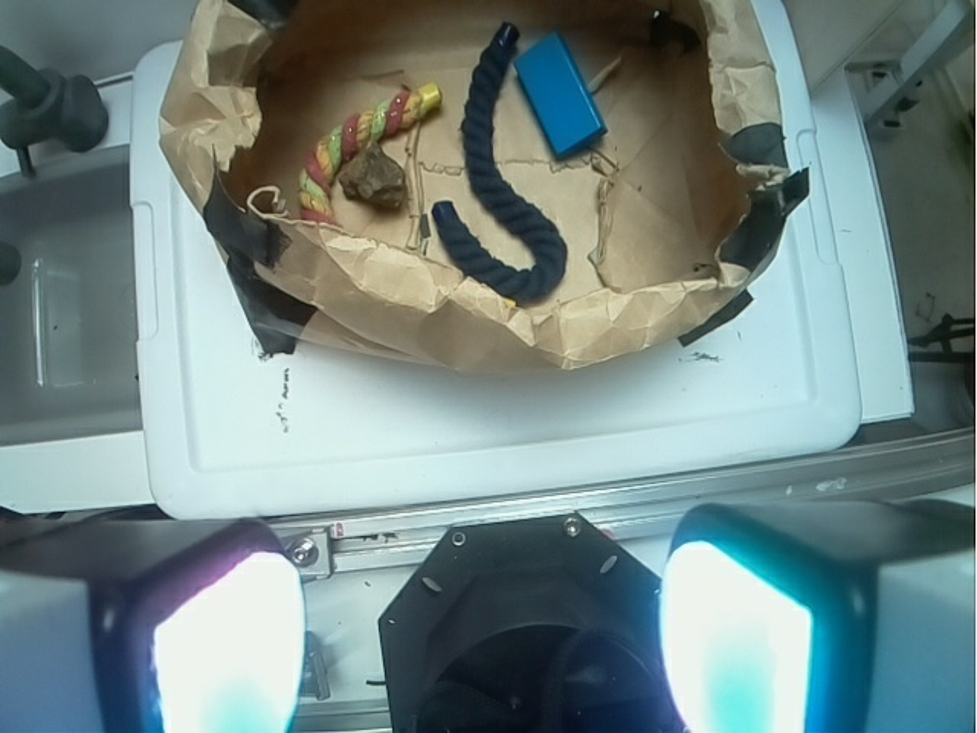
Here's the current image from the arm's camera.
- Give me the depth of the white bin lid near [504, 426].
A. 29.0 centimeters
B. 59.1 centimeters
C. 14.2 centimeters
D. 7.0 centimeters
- A
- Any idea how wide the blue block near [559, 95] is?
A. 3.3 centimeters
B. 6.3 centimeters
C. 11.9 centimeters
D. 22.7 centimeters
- A
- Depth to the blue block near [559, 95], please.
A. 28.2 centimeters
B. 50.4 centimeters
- A
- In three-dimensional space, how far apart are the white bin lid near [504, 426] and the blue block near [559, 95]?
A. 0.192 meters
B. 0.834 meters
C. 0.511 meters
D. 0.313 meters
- A
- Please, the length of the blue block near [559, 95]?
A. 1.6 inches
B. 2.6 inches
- B
